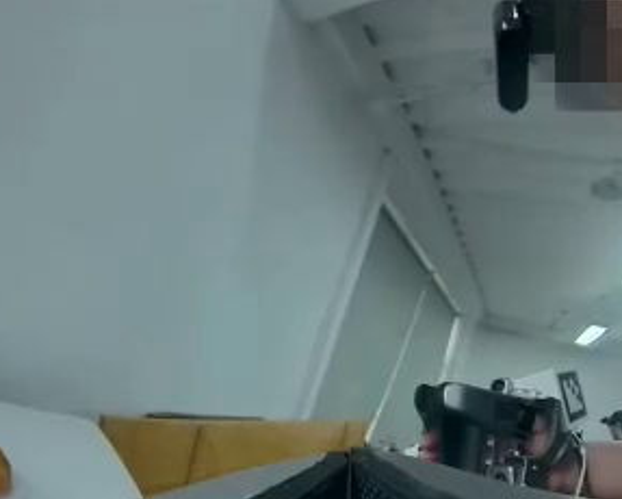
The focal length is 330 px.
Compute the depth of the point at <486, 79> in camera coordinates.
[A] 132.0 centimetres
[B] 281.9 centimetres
A
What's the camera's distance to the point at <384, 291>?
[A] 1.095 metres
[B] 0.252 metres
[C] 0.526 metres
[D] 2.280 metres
D
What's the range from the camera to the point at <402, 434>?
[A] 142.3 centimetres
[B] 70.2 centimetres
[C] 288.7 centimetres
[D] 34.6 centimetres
C
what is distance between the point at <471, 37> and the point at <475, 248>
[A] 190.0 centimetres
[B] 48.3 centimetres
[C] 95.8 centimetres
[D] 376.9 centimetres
A
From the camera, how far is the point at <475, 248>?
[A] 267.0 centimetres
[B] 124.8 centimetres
A
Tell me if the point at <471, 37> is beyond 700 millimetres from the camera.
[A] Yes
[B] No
A
